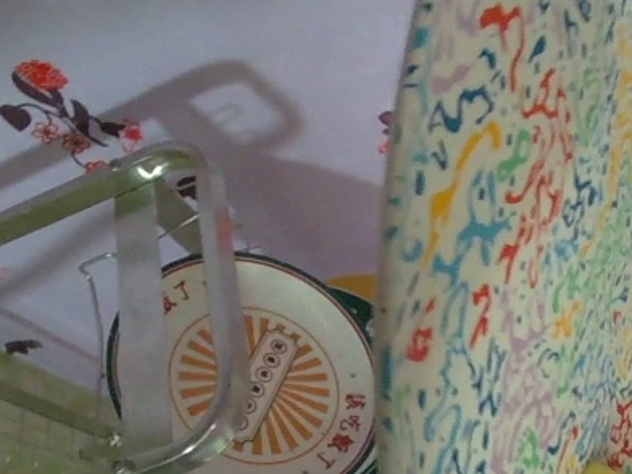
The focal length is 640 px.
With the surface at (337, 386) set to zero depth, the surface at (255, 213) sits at 0.211 meters.
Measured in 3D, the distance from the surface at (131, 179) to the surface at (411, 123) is 0.321 meters.
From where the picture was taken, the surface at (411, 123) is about 0.110 meters away.
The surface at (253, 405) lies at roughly 0.388 meters from the camera.
